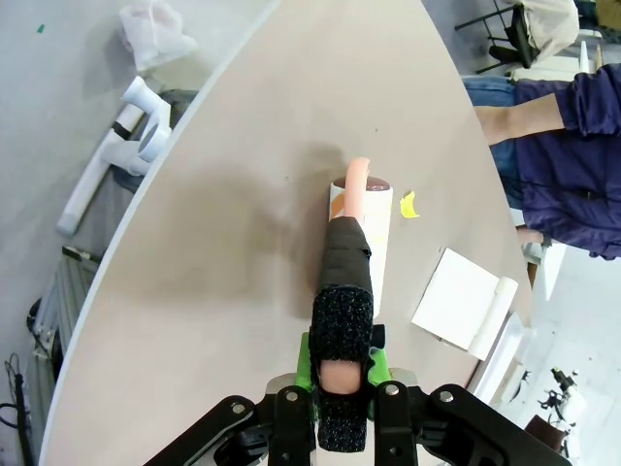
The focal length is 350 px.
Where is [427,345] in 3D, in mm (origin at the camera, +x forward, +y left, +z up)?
(437, -165, -139)

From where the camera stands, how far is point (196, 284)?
20.9 cm

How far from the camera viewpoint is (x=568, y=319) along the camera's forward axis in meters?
2.716

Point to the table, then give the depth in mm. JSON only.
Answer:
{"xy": [234, 146], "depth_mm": 210}

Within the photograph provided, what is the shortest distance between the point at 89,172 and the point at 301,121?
0.761 metres

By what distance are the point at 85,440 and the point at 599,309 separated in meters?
3.779

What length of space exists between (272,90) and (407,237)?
20.5 centimetres

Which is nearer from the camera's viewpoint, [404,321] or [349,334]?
[349,334]

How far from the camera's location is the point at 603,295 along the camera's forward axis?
7.995 ft

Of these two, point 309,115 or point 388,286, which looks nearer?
point 309,115

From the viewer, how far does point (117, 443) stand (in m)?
0.178

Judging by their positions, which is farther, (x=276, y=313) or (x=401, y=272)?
(x=401, y=272)

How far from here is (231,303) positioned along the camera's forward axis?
0.232 metres

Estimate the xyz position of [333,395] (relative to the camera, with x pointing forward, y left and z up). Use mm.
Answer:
(112, -10, -53)

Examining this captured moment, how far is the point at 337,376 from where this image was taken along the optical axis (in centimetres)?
11.2

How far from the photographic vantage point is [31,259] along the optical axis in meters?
0.715

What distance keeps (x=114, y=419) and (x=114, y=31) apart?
3.155ft

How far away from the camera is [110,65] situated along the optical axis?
760 mm
